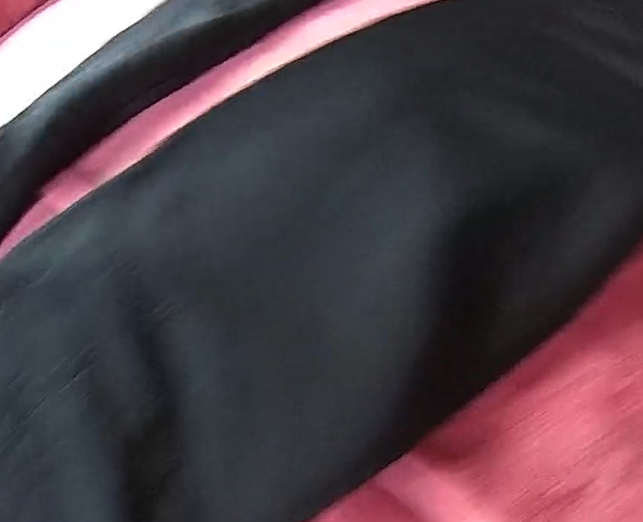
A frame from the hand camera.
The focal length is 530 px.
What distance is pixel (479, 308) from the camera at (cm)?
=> Approximately 14.4 cm.
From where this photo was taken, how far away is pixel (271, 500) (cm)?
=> About 13.4 cm from the camera.
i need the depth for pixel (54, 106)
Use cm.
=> Its depth is about 28.7 cm.
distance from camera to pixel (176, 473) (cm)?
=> I'd estimate 14.6 cm.
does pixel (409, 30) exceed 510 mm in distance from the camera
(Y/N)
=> N
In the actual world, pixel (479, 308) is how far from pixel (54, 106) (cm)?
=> About 27.3 cm apart.
